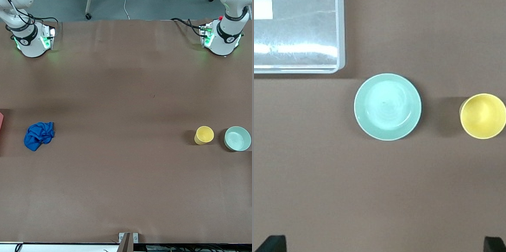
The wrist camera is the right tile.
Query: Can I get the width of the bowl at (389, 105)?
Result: 12.4 cm
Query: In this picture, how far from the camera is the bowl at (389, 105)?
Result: 63.7 cm
